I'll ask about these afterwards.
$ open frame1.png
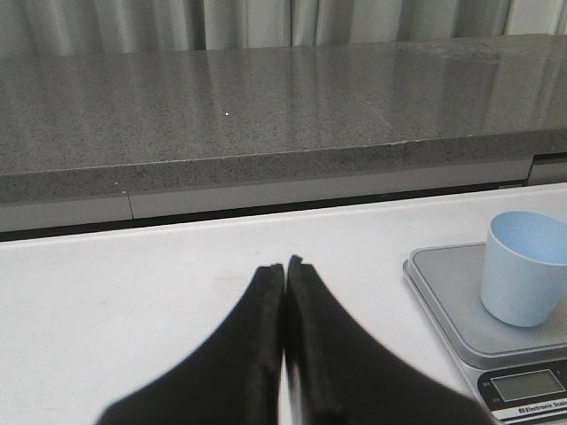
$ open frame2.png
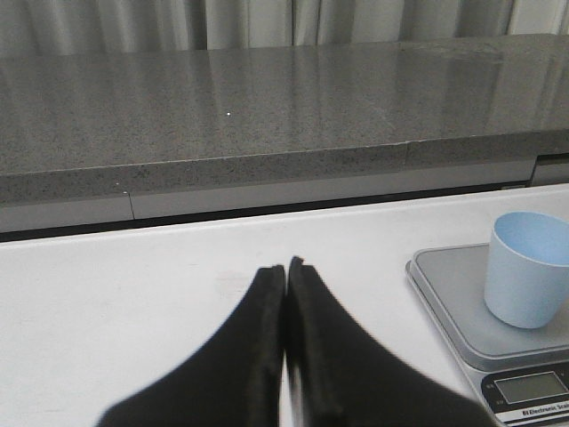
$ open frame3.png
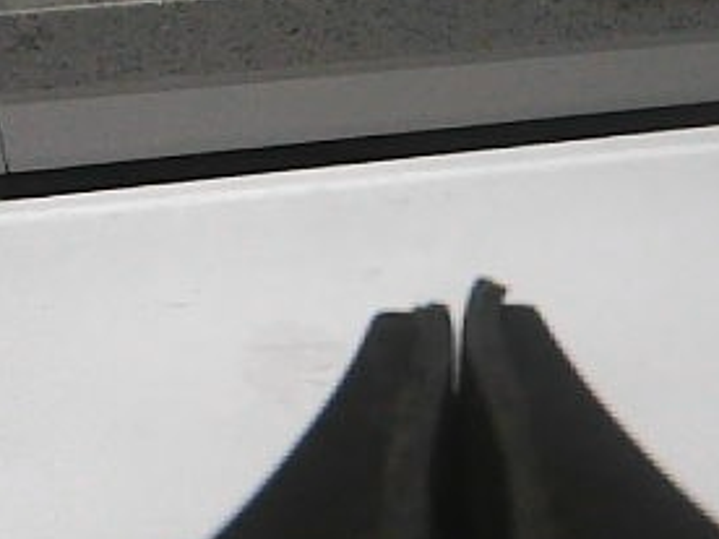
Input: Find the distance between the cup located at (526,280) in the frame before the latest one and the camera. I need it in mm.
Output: 365 mm from the camera.
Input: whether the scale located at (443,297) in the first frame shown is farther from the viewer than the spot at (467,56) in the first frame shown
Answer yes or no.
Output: no
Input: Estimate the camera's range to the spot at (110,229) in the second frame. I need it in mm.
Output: Close to 595 mm.
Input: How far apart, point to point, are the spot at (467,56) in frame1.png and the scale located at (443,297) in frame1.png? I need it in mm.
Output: 782 mm
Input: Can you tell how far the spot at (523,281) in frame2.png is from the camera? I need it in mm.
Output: About 367 mm from the camera.
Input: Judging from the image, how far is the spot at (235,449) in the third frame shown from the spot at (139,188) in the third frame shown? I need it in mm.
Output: approx 177 mm
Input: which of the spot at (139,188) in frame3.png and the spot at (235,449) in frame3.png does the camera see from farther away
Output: Probably the spot at (139,188) in frame3.png.
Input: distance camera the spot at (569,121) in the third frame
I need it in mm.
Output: I'd estimate 627 mm.
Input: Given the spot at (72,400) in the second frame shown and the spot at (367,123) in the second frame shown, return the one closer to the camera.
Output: The spot at (72,400) in the second frame shown, it seems.
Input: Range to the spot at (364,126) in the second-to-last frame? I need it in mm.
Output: Depth: 650 mm.
